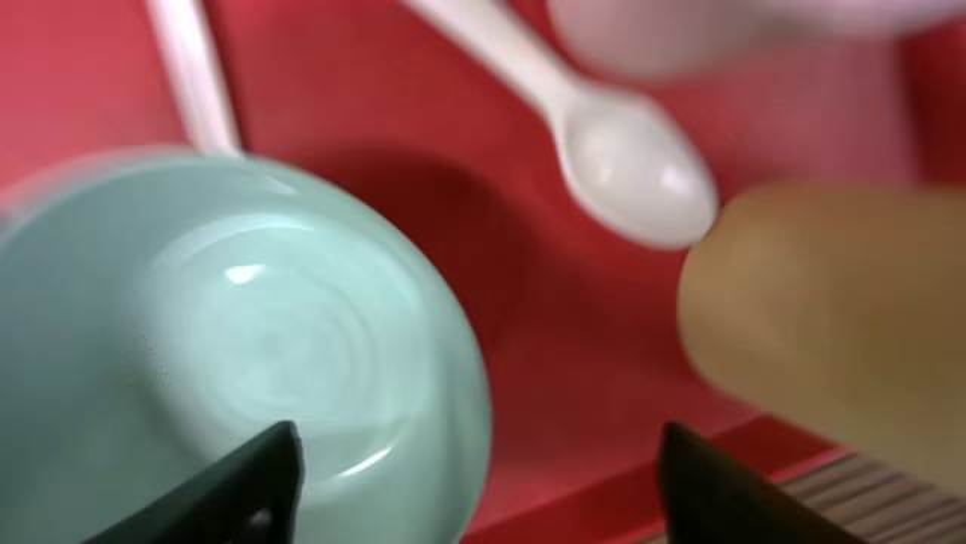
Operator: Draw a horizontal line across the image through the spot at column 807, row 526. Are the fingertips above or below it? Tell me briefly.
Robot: In the image, the fingertips are above the spot at column 807, row 526.
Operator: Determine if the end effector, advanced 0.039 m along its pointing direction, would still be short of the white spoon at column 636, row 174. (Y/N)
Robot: Y
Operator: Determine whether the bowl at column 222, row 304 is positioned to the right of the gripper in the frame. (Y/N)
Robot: N
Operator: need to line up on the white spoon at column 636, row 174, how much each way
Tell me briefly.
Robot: That's 0.045 m to the right and 0.036 m up.
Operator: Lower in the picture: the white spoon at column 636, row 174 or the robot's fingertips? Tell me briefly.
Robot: The robot's fingertips are lower in the picture.
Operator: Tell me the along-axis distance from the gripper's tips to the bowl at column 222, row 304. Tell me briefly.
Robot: The bowl at column 222, row 304: 0.052 m.
